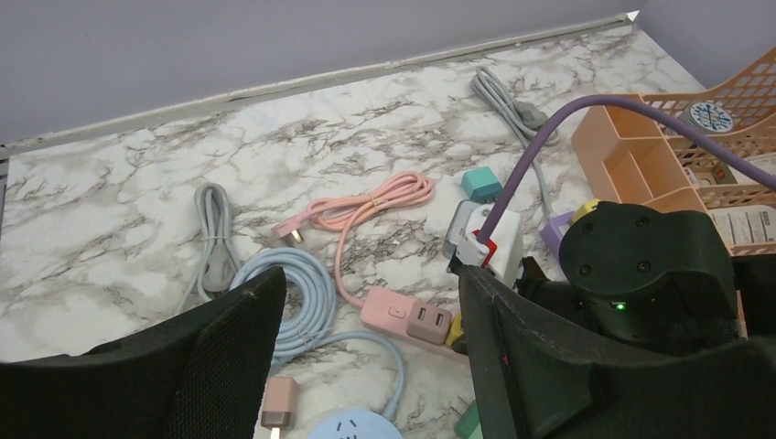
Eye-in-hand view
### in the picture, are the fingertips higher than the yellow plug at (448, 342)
Yes.

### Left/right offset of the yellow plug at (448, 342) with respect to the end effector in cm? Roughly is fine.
Probably 7 centimetres to the right.

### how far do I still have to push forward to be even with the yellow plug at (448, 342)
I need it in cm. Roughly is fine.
8 centimetres.

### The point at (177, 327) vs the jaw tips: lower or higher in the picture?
The point at (177, 327) is lower in the picture.

